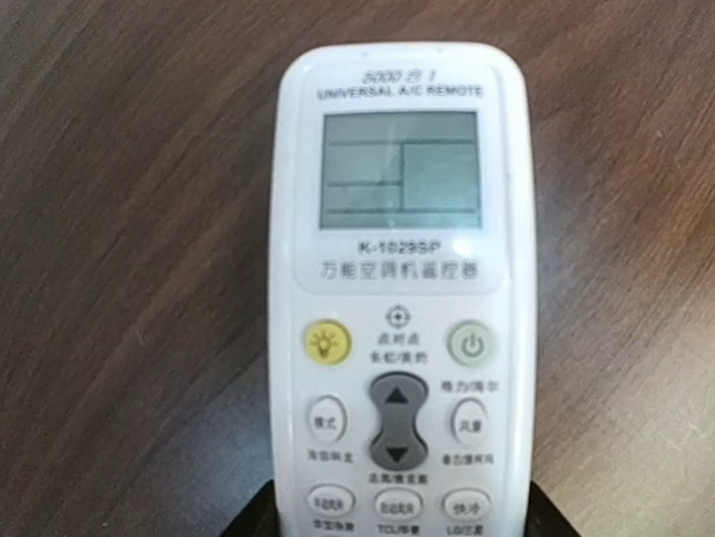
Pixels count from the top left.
1. How do the spot at (8, 358) and the spot at (505, 377) compare, which is closer to the camera? Tell me briefly.
The closer one is the spot at (505, 377).
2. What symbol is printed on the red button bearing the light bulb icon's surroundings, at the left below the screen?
The button is yellow, with a light bulb.
3. The remote control near (404, 313) nearer to the lens than the spot at (179, 381)? Yes or no?
yes
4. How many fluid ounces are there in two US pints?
32 fluid ounces
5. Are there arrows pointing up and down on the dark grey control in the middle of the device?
Yes, the dark grey control has one arrow pointing up and one pointing down.
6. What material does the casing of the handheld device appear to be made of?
Plastic
